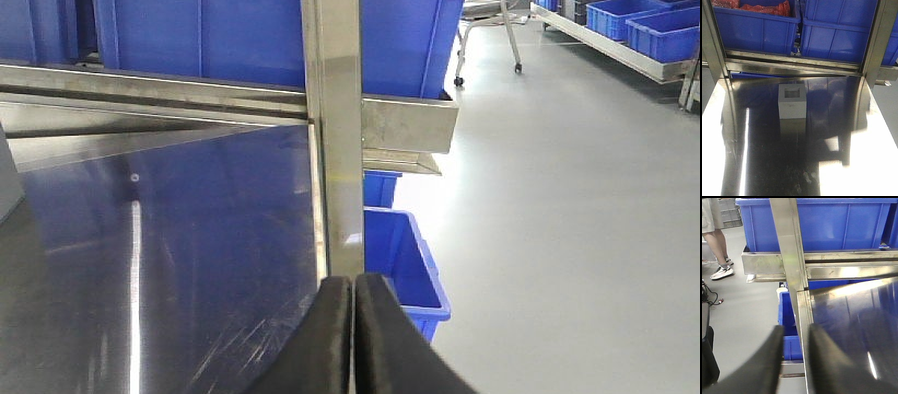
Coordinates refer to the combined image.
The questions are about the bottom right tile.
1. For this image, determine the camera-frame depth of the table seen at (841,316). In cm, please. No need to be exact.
50 centimetres.
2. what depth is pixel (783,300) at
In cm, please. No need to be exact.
113 centimetres or so.
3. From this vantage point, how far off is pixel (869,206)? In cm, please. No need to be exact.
That's 57 centimetres.
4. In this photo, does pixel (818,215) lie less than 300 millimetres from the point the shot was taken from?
Nope
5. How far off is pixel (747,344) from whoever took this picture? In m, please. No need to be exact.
The depth is 1.54 metres.
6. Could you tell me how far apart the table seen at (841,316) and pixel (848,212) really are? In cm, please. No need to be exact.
Estimated: 30 centimetres.
